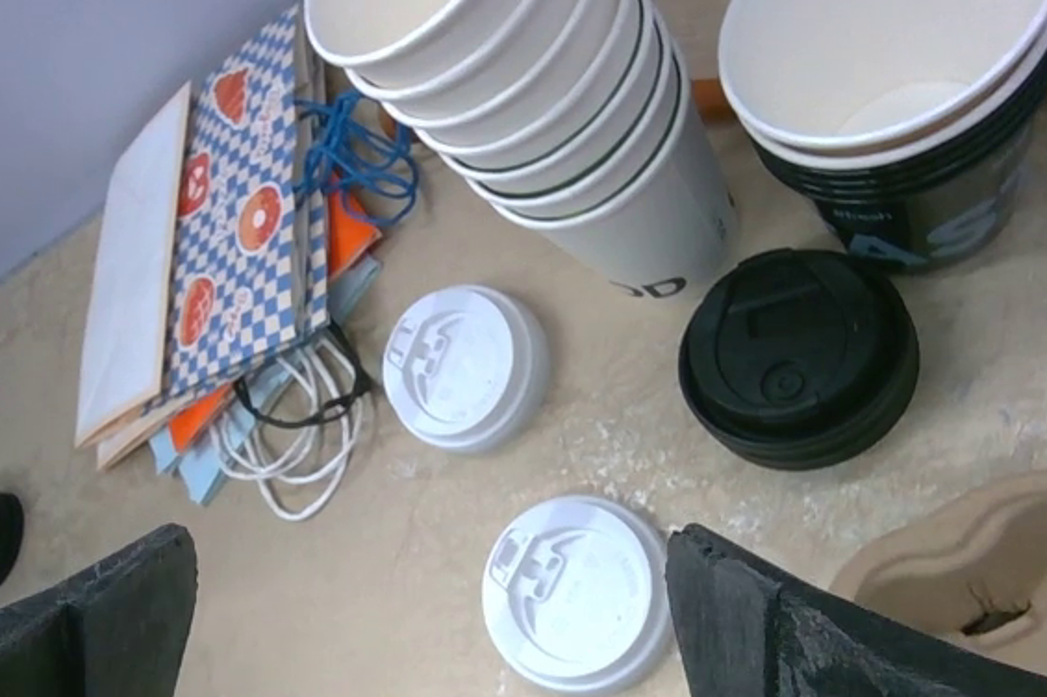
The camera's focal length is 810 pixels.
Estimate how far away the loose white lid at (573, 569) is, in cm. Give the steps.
True size ≈ 8.7 cm
Endpoints: (568, 496), (582, 696)
Size in the image = √((582 − 568)² + (696 − 496)²) = 200 px
Distance = focal length × true size ÷ size in the image = 810 × 8.7 ÷ 200 = 35.2 cm
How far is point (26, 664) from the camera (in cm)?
8.8
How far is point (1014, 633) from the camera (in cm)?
25.3
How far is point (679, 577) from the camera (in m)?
0.144
